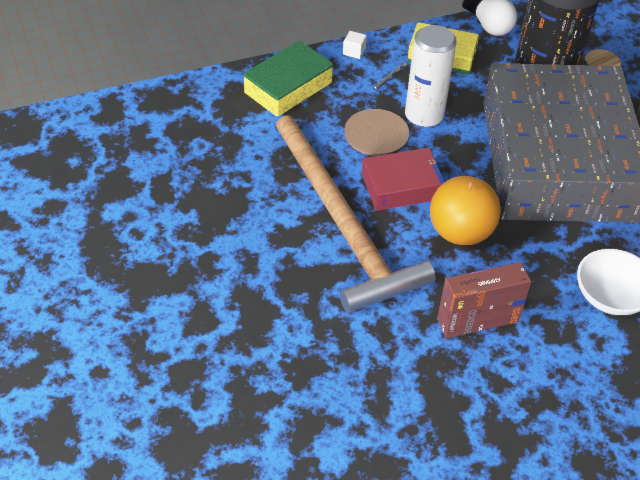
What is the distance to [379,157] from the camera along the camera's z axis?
4.216ft

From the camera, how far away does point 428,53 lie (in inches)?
49.93

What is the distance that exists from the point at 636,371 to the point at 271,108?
1.891 feet

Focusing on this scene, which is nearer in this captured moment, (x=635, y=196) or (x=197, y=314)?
(x=197, y=314)

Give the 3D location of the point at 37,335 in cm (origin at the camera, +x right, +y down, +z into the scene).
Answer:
(-31.3, 10.6, 113.1)

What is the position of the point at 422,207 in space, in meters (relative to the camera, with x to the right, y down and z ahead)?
(0.128, -0.040, 1.272)

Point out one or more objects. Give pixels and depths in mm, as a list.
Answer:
- box [401, 178]: 1263 mm
- cube [354, 44]: 1435 mm

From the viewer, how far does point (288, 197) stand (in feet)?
4.19

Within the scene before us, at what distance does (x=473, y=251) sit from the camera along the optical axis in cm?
122.9

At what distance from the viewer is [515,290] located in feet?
3.64

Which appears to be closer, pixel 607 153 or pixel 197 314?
pixel 197 314

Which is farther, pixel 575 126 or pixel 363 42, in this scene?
pixel 363 42

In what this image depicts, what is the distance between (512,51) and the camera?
1.47 m

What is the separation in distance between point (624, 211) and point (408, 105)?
1.019 ft

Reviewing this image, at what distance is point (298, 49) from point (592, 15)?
0.39 metres

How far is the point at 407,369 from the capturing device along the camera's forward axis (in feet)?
3.67

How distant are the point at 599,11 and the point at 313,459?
87.0 centimetres

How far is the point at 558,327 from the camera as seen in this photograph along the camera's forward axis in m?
1.16
